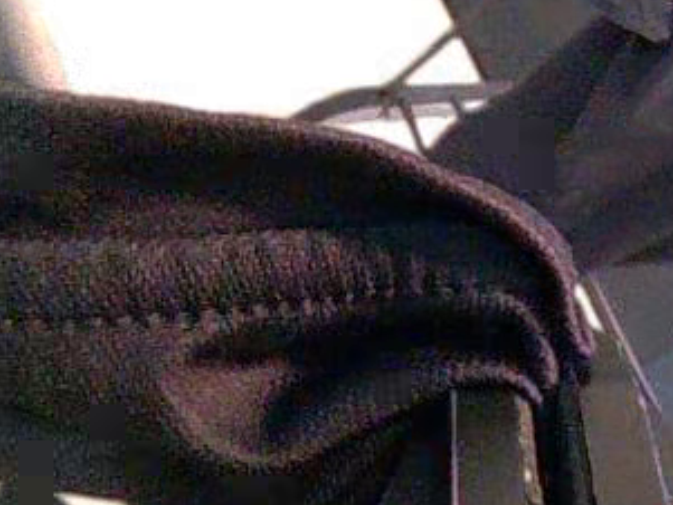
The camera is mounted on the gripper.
> The surface at column 633, row 392 is how far from the surface at column 285, row 287? Answer in centimetres.
3.5
> Check: the surface at column 361, row 492 nearer than 4 centimeters to camera?
no
> Distance between the surface at column 622, row 470 and the surface at column 408, row 398 please
Answer in centimetres.
2.1
> From where this photo was taken, how far away is the surface at column 229, row 307? Answer in centimetres.
9.1
> what is distance between the surface at column 229, row 307 and the surface at column 361, row 492
Answer in centimetres.
2.3
> Depth of the surface at column 408, row 398 from the viewer? Answer in centimetres.
8.5
> the surface at column 285, row 287 further than 17 centimeters from cam
no
> What's the distance from my viewpoint to the surface at column 633, row 392? Answer in centimetres.
8.3
